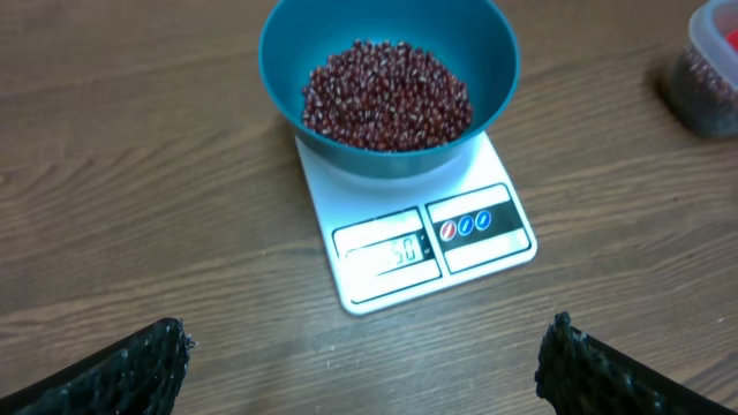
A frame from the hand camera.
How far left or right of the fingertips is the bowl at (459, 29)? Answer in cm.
Right 6.9 centimetres
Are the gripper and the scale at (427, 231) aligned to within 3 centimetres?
No
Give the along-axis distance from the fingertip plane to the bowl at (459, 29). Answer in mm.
247 millimetres
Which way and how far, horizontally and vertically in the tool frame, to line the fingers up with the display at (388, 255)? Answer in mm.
Right 13 millimetres / down 78 millimetres
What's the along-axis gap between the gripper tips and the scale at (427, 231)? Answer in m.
0.172 metres
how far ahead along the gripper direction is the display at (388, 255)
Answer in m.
0.158 metres
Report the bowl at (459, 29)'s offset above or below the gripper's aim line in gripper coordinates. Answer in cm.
Up 7.0 centimetres
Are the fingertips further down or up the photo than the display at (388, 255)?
Down
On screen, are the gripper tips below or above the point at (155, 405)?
Above
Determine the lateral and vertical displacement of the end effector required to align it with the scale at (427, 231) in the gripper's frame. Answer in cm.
Right 4.3 centimetres / down 6.6 centimetres
